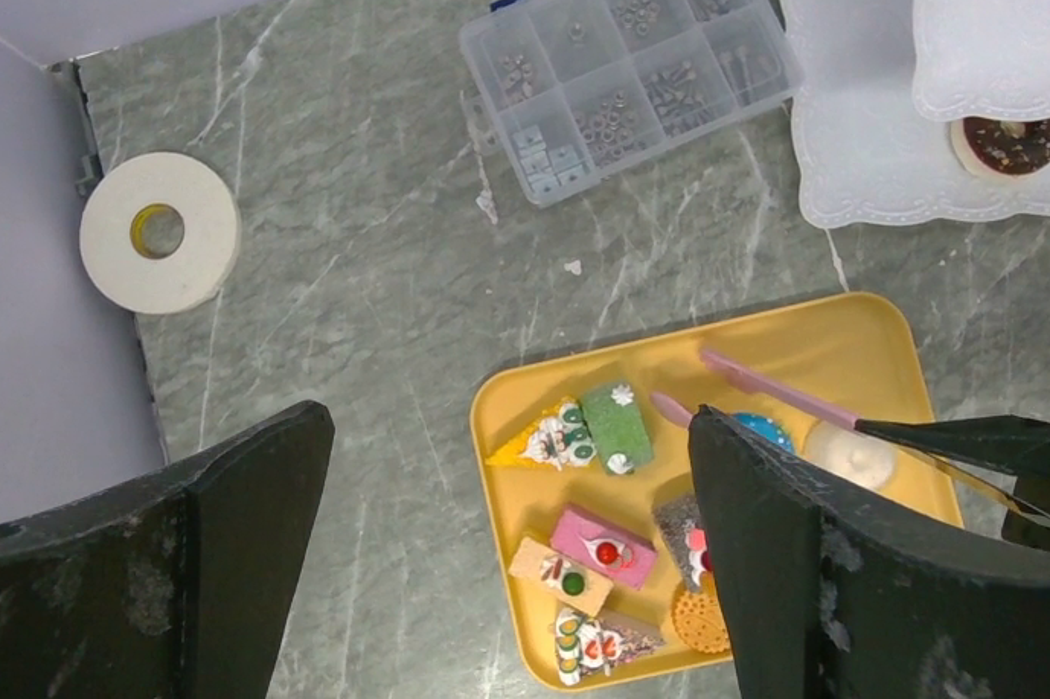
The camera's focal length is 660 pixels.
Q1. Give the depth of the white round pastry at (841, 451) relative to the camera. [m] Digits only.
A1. 0.428

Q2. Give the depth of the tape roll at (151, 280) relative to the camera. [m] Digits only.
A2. 0.482

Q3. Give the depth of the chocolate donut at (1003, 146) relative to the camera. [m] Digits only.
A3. 0.435

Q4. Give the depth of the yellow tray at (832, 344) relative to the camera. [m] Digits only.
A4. 0.458

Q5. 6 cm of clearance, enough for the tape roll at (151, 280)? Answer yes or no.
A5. No.

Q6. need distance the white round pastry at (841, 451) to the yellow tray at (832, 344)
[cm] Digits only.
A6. 7.6

